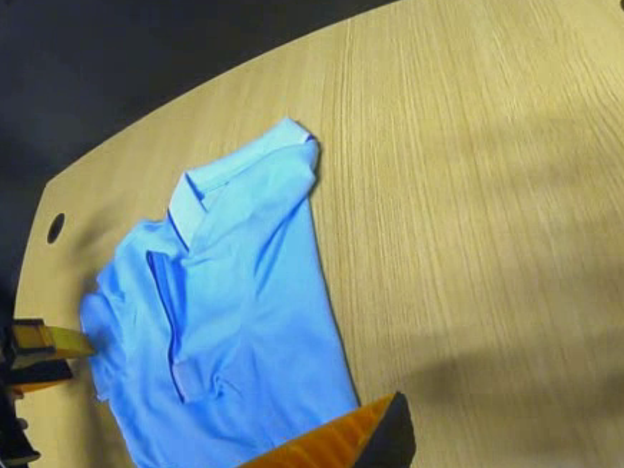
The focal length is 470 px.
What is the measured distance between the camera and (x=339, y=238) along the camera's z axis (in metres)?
0.345

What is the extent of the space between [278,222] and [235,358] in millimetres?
125

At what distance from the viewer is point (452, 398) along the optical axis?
0.243m

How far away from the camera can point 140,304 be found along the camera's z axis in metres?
0.437

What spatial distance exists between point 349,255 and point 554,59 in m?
0.249

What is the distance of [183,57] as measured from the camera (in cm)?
55.8

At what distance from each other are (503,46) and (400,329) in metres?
0.294

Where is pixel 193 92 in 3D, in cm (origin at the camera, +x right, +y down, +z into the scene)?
(-18.6, -21.5, 62.0)

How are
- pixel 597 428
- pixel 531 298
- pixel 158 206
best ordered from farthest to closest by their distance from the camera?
pixel 158 206 → pixel 531 298 → pixel 597 428

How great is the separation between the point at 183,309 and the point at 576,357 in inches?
12.47

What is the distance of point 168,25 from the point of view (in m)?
0.496

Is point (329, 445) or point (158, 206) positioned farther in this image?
point (158, 206)

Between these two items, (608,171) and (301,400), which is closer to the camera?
(608,171)

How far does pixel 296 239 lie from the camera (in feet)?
1.189

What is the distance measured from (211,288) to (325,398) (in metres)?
0.154

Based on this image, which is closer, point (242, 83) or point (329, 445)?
point (329, 445)

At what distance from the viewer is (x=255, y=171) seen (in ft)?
1.341

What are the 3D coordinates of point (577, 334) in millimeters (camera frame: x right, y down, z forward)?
(141, 66, 216)

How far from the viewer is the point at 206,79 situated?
608 mm

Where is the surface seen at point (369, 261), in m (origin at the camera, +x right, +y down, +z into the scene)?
(0.040, 0.021, 0.320)

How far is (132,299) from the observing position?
1.471 feet

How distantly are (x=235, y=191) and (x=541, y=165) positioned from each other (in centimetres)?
26.4

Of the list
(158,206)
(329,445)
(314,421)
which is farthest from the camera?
(158,206)
